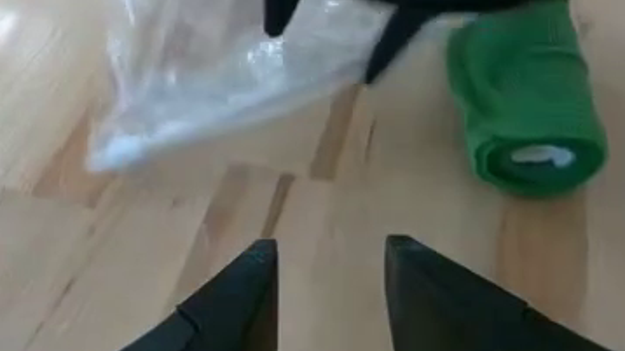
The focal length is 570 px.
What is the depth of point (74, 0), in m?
0.306
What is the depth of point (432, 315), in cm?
8.0
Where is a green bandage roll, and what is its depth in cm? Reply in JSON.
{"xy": [519, 81], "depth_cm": 19.3}
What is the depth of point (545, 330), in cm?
6.7
